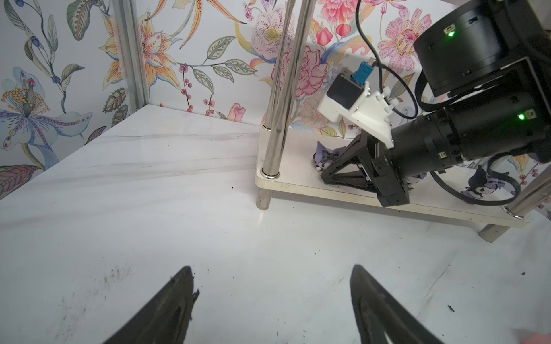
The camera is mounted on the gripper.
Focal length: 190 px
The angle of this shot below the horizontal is 34°.
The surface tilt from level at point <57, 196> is 0°.
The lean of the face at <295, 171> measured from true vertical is 89°.
